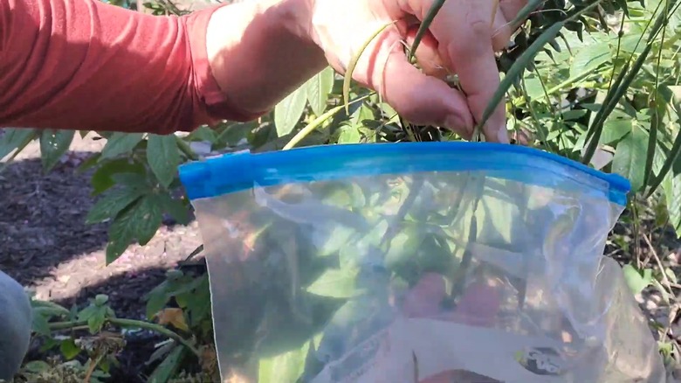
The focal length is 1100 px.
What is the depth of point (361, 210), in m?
0.574
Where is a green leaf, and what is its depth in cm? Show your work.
Position in the image: (518, 69)
Edge pixels: (478, 125), (560, 22)
Size in pixels = √((560 − 478)² + (125 − 22)²) = 132 px
Physical size ≈ 6.6 cm
Distance from the camera = focal length × physical size / size in pixels = 1100 × 6.6 / 132 = 55.0 cm
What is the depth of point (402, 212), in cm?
57.6
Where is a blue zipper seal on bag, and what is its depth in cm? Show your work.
Position in the image: (395, 163)
Edge pixels: (179, 170), (629, 184)
Size in pixels = √((629 − 179)² + (184 − 170)²) = 450 px
Physical size ≈ 23.4 cm
Distance from the camera = focal length × physical size / size in pixels = 1100 × 23.4 / 450 = 57.2 cm
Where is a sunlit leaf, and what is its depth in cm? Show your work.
Position in the image: (631, 157)
Edge pixels: (631, 189), (635, 126)
Size in pixels = √((635 − 631)² + (189 − 126)²) = 63 px
Physical size ≈ 5.0 cm
Distance from the camera = focal length × physical size / size in pixels = 1100 × 5.0 / 63 = 87.3 cm
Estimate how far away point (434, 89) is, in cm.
58.6
